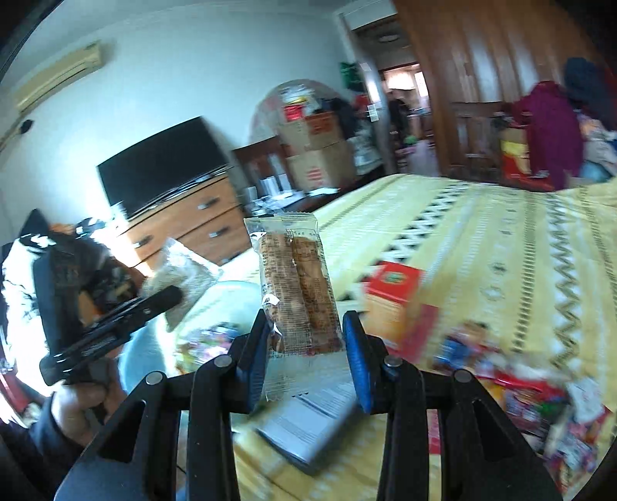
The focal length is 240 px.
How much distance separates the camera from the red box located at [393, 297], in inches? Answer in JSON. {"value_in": 12.3}
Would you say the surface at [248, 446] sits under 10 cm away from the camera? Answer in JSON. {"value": false}
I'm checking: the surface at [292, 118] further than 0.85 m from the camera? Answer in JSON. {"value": true}
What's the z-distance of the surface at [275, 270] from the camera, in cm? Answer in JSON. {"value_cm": 11.5}
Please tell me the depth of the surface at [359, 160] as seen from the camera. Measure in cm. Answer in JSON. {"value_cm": 186.1}
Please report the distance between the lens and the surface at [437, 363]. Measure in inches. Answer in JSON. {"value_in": 12.9}
